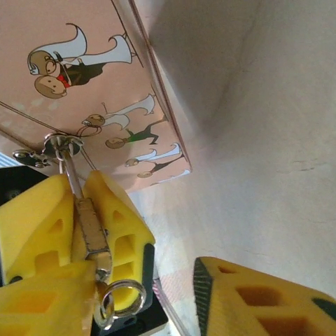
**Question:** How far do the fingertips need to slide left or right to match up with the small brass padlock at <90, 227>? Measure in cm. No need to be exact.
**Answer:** 2 cm to the left.

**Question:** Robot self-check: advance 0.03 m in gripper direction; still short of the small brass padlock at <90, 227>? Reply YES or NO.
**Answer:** NO.

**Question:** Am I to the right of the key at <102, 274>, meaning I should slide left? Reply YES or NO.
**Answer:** YES.

